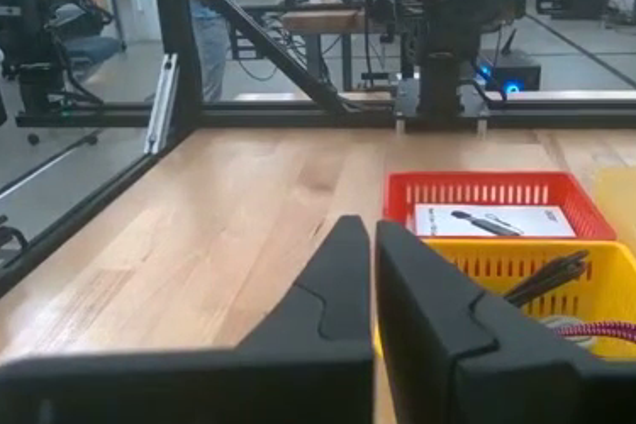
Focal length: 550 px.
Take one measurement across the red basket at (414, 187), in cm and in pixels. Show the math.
Physical size ≈ 16.0 cm
Edge pixels: (387, 188), (596, 208)
Apparent size = sqrt((596 - 387)^2 + (208 - 188)^2) = 210 px
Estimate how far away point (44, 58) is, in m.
0.793
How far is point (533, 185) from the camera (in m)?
0.461
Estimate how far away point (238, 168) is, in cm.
65.1
